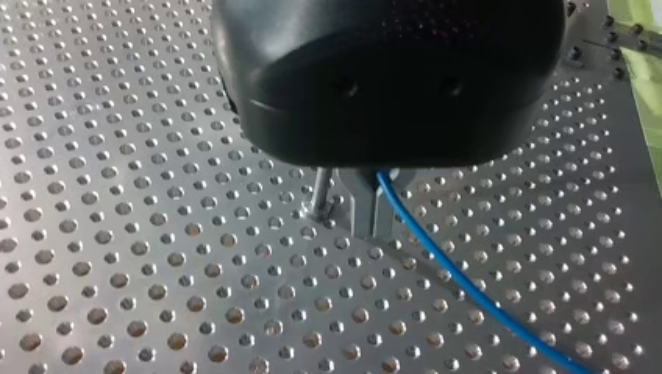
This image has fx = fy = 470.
In camera coordinates, the post at (x=319, y=194) has a depth of 0.267 m.
Measured from the camera, the spot at pixel (x=164, y=212) is 0.265 m away.
Between the spot at pixel (x=75, y=167) and the spot at pixel (x=164, y=58), the more distant from the lens is the spot at pixel (x=164, y=58).
Taking depth into account, the post at (x=319, y=194) and the spot at pixel (x=96, y=301) are 0.124 m apart.
Taking depth into account, the spot at pixel (x=75, y=167) and the spot at pixel (x=164, y=236) are 0.075 m apart.
